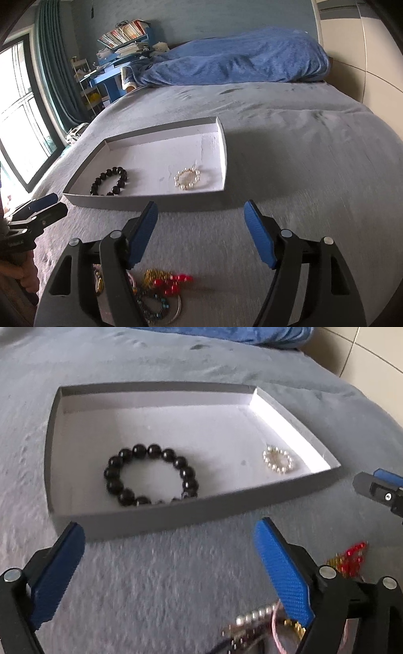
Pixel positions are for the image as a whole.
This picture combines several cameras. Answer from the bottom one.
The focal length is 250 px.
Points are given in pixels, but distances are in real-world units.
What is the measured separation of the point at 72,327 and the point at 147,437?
0.627m

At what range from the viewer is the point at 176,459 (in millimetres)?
227

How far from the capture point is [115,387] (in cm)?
26.3

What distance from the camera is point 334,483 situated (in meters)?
0.288

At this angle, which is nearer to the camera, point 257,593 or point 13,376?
point 257,593

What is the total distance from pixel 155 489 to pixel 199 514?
4.9 centimetres

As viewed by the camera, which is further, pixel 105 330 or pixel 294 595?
pixel 105 330

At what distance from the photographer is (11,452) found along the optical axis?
0.190 metres

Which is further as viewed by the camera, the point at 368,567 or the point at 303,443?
the point at 303,443

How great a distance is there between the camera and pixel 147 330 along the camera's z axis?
29.15 inches

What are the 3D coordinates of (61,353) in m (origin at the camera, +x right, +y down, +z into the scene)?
(-0.287, -0.281, 0.390)

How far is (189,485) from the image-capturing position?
21.0cm

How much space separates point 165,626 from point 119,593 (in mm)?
36

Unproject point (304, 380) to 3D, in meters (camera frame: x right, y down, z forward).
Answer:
(0.317, -0.313, 0.631)

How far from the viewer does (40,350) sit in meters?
0.382

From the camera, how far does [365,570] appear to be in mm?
199

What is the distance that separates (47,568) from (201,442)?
0.226m

